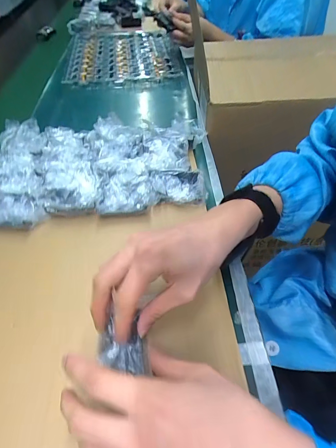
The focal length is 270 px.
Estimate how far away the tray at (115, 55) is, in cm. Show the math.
Edge pixels: (67, 60), (179, 57)
Real span ≈ 32.1 cm
Apparent span = √((179 − 67)² + (60 − 57)²) = 112 px
Distance = focal length × real span ÷ apparent span = 270 × 32.1 ÷ 112 = 77.4 cm
